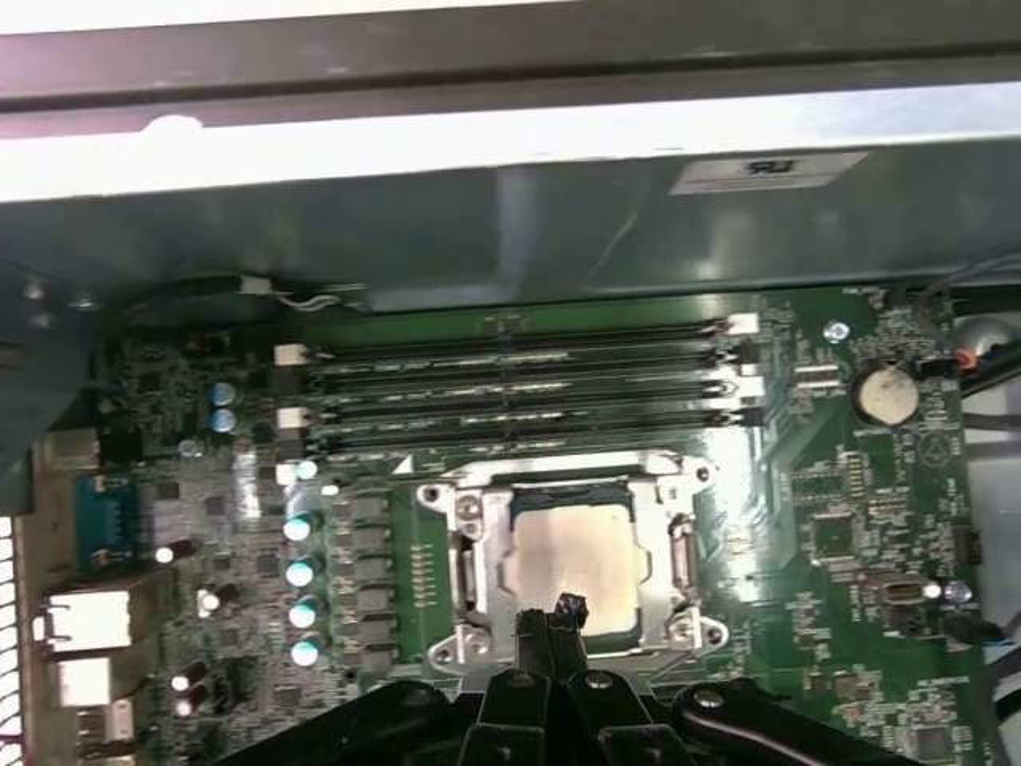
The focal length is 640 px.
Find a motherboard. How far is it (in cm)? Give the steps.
Position in the image: (324, 503)
Opposite edges: (72, 525), (970, 525)
Size in the image = 970 - 72 = 898 px
Physical size: about 31.0 cm
Depth = focal length * physical size / size in the image = 640 * 31.0 / 898 = 22.1 cm
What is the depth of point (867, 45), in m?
0.07
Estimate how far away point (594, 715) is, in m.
0.10
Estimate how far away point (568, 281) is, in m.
0.20
